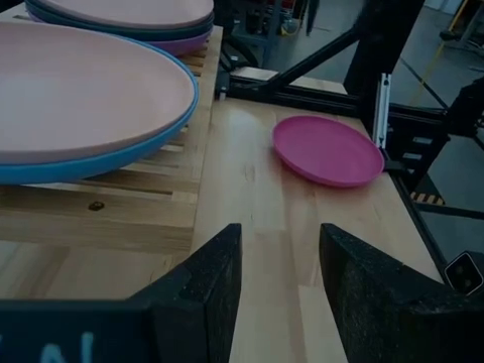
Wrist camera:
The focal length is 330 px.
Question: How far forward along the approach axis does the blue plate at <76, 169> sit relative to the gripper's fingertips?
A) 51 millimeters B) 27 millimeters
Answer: A) 51 millimeters

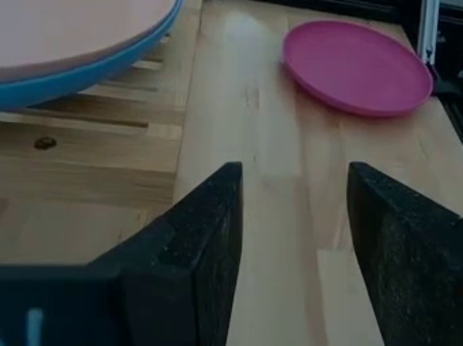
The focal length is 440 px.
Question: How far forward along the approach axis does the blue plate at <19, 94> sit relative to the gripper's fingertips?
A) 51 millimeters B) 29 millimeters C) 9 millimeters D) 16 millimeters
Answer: A) 51 millimeters

